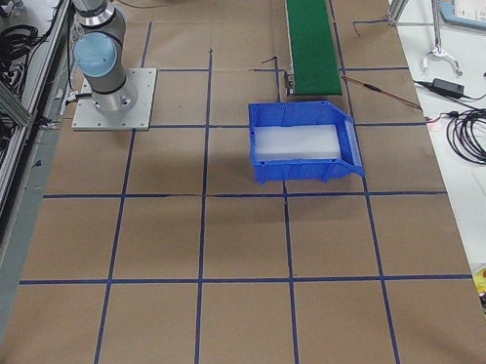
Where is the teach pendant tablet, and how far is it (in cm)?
(469, 3), 153.3 cm
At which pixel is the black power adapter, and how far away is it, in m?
(454, 89), 1.322 m
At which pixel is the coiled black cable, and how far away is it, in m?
(483, 137), 1.238 m
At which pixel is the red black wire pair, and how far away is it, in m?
(370, 87), 1.256 m
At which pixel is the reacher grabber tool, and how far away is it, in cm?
(437, 51), 142.7 cm
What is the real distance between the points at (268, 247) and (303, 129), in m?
0.385
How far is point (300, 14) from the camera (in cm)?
134.7
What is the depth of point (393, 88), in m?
1.249
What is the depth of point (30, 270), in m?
0.958
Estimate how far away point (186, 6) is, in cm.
146.5
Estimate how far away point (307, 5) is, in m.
1.365
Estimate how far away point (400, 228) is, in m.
1.006
